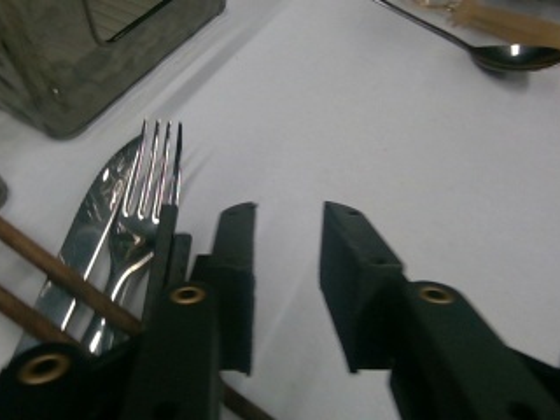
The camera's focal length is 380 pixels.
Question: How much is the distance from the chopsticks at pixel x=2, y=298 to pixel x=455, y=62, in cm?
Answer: 27.3

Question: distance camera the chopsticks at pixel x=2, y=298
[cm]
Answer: 12.0

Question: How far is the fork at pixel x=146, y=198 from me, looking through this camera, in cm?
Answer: 16.2

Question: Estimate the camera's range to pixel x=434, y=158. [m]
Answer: 0.201

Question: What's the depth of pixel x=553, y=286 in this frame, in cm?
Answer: 17.0

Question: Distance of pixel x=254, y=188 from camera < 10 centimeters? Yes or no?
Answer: no

